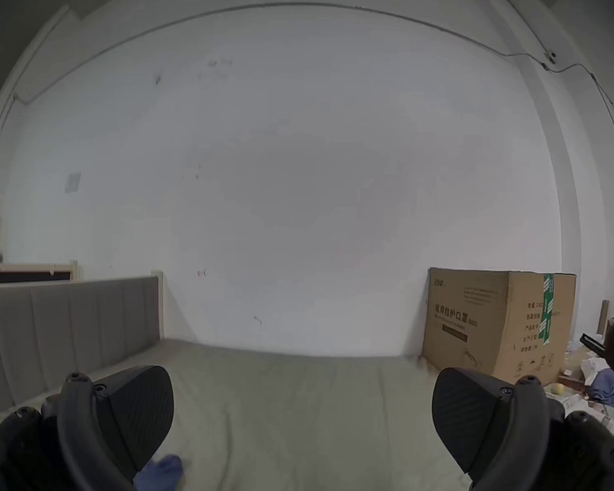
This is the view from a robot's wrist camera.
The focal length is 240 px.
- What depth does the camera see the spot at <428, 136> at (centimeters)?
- ~126 cm
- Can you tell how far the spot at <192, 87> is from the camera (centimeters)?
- ~130 cm
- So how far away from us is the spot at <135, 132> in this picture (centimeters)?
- ~128 cm
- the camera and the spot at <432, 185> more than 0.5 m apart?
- yes
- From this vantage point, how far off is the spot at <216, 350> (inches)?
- ~43 in
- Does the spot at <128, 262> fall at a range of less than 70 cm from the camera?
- no
